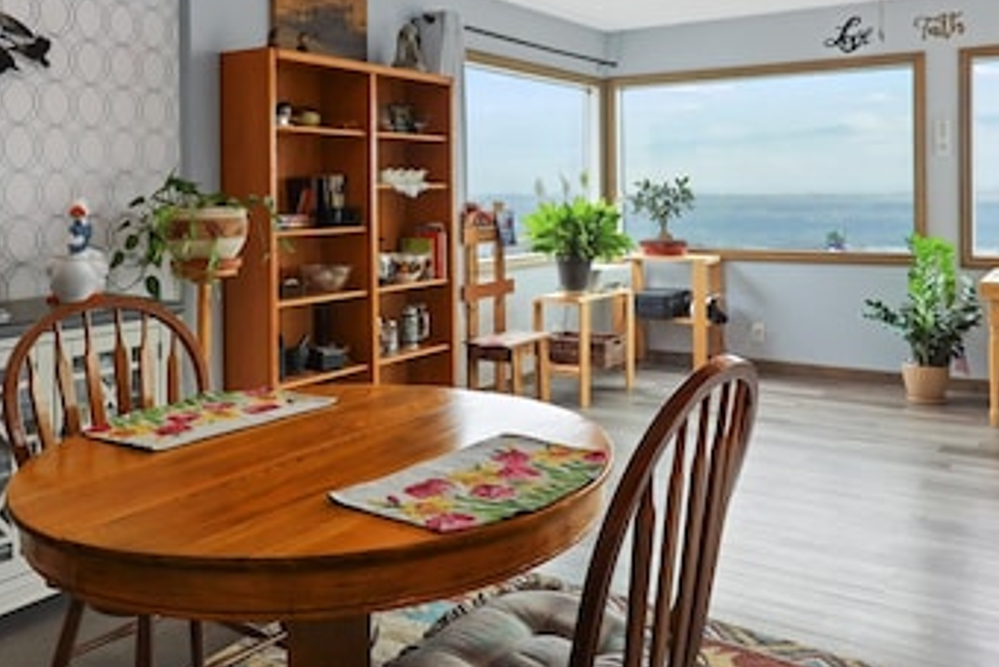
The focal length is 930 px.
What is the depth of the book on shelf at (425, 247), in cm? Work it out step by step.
Edges: (426, 222), (426, 279)
Actual span: about 27.3 cm
Span in the image = 279 - 222 = 57 px
Depth = focal length * actual span / span in the image = 930 * 27.3 / 57 = 445.4 cm
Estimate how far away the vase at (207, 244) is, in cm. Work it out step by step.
Edges: (165, 238), (247, 238)
Actual span: about 27.4 cm
Span in the image = 247 - 165 = 82 px
Depth = focal length * actual span / span in the image = 930 * 27.4 / 82 = 310.8 cm
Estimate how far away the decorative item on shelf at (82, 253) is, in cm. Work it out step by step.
Edges: (79, 201), (76, 302)
Actual span: about 31.5 cm
Span in the image = sqrt((79 - 76)^2 + (302 - 201)^2) = 101 px
Depth = focal length * actual span / span in the image = 930 * 31.5 / 101 = 290.0 cm
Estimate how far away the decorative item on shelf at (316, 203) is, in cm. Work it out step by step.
Edges: (280, 209), (362, 209)
Actual span: about 34.3 cm
Span in the image = 362 - 280 = 82 px
Depth = focal length * actual span / span in the image = 930 * 34.3 / 82 = 389.0 cm
